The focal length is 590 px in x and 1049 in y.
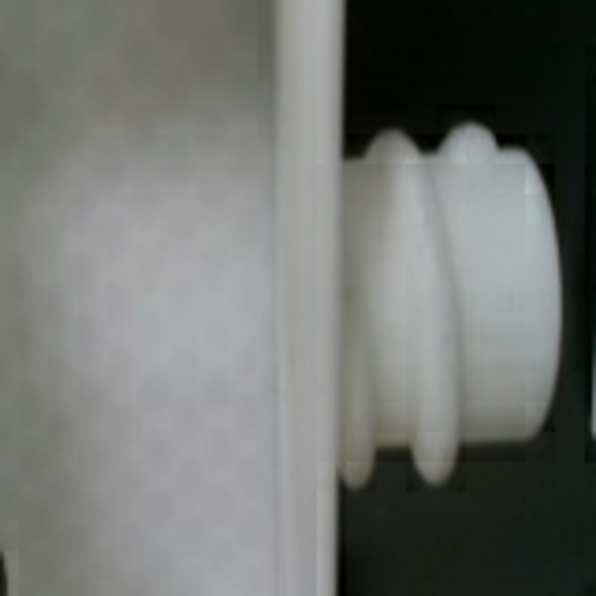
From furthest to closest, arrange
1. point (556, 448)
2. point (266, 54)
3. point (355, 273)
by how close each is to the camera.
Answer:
point (556, 448)
point (266, 54)
point (355, 273)

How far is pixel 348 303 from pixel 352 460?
1.1cm

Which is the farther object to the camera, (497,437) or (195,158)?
(195,158)

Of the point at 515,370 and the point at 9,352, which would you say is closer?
the point at 515,370

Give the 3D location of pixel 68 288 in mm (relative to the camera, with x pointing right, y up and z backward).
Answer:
(-38, 1, -96)

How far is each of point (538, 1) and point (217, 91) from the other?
52 millimetres

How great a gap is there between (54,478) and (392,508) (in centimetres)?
6.3

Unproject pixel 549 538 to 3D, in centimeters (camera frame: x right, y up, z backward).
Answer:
(4.9, -2.7, -12.0)

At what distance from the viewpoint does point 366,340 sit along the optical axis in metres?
0.065

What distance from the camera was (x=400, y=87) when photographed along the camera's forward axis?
0.321 feet

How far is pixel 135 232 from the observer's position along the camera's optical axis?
0.095 metres

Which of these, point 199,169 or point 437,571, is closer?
point 199,169

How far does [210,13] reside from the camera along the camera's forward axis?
3.49 inches

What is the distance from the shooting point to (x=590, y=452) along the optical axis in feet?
0.383

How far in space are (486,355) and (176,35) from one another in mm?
52

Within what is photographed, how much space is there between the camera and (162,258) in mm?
96

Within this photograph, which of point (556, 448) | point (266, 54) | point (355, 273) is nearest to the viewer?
point (355, 273)

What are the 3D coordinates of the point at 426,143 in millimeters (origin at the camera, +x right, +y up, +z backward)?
(22, 15, -100)

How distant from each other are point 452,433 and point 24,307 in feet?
0.226

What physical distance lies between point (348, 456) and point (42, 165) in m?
0.056

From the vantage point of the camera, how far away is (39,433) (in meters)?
0.101

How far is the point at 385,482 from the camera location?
0.374ft

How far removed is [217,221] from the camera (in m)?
0.096
